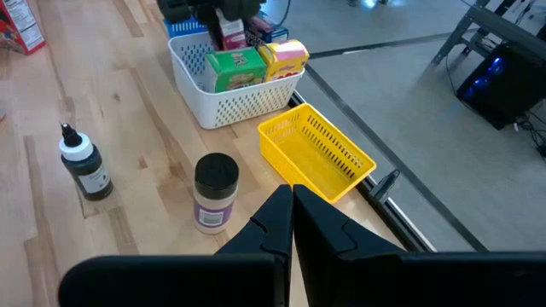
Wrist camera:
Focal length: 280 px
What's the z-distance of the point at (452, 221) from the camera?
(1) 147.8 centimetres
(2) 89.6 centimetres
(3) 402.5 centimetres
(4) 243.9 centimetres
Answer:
(1)
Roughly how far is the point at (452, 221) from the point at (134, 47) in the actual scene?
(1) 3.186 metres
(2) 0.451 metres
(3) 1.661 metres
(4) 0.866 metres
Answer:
(3)
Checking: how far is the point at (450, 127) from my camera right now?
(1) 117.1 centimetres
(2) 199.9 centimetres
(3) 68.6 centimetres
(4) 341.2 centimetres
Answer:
(2)
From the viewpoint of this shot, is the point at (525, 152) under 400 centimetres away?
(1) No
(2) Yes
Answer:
(2)
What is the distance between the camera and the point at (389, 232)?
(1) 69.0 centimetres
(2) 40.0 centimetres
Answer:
(2)
